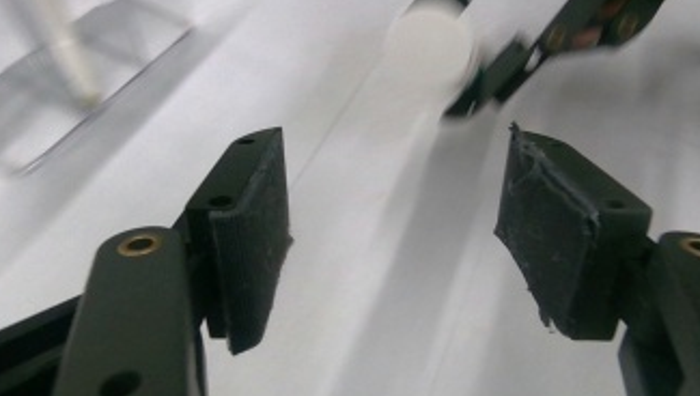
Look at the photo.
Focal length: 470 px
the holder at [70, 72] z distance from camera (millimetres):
214
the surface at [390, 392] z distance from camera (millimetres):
174
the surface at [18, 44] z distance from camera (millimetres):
254
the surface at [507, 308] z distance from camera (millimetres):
197
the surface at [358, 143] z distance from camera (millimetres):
239
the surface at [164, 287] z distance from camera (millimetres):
68
